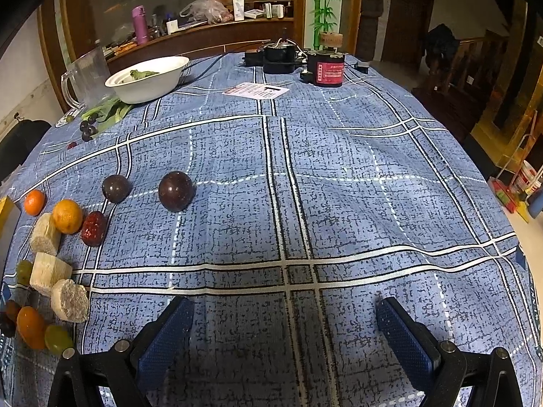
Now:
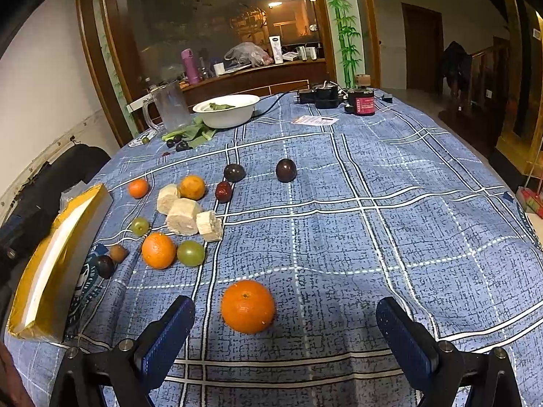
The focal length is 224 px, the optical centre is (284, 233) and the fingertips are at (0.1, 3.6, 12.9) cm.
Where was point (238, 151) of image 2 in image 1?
[131, 147]
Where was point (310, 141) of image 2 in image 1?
[229, 129]
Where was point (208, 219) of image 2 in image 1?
[59, 301]
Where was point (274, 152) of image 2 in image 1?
[176, 147]
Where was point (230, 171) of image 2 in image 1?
[107, 189]
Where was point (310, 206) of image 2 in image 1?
[197, 276]
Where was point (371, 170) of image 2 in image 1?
[320, 197]
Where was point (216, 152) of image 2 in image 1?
[106, 150]
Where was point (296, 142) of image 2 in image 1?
[209, 130]
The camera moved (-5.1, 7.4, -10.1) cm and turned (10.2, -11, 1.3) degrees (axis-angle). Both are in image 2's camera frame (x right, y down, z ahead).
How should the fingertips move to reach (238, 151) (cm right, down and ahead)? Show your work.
In image 1: (131, 147)
Lens distortion: too large to triangulate
Depth by eye ≈ 31.5 cm
Right of the camera ≈ -6.9 cm
Down from the camera ≈ -12.2 cm
Offset = (right, down, depth) − fingertips = (-6.9, -12.2, 31.5) − (0.1, 3.6, 12.9) = (-7.0, -15.8, 18.6) cm
Between the fingers? no
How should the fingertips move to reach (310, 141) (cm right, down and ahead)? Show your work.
In image 1: (229, 129)
Lens distortion: too large to triangulate
Depth by eye ≈ 30.1 cm
Right of the camera ≈ 3.7 cm
Down from the camera ≈ -13.2 cm
Offset = (right, down, depth) − fingertips = (3.7, -13.2, 30.1) − (0.1, 3.6, 12.9) = (3.6, -16.8, 17.2) cm
Between the fingers? no
